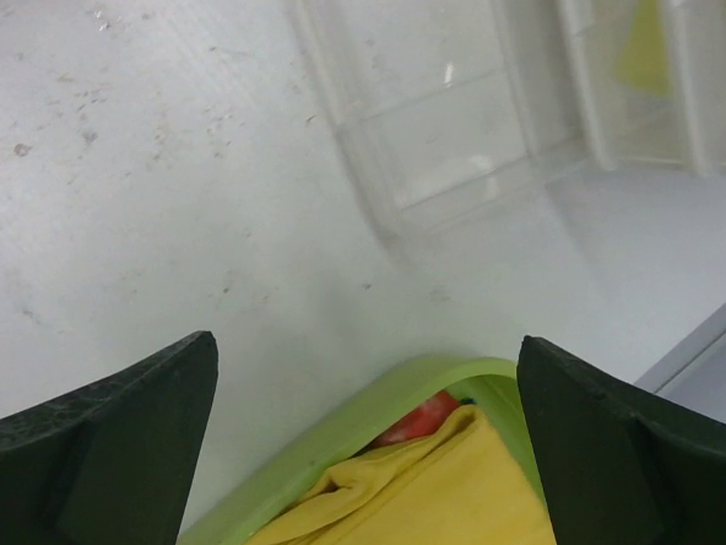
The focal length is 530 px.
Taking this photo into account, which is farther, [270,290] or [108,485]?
[270,290]

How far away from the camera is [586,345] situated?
0.418 m

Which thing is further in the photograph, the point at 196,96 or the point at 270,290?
the point at 270,290

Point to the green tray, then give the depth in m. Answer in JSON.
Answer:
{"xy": [352, 430], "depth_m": 0.299}

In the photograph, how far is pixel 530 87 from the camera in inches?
13.98

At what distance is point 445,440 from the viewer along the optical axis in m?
0.301

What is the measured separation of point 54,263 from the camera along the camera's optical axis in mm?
299

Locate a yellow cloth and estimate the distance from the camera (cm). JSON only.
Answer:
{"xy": [438, 516], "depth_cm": 30.0}

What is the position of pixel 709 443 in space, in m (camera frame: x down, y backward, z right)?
(0.024, -0.073, 0.049)

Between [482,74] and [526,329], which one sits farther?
[526,329]

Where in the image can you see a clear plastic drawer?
(451, 171)

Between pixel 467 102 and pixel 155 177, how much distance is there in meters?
0.199

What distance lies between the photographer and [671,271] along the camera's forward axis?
1.403 ft

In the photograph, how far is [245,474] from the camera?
360 mm

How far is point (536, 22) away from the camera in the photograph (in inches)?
13.61

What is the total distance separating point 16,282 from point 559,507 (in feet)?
0.983

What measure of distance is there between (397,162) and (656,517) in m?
0.287

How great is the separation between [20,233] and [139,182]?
0.068 meters

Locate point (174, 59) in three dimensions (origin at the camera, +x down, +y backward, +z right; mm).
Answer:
(-116, -294, -103)

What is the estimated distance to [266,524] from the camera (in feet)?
0.929
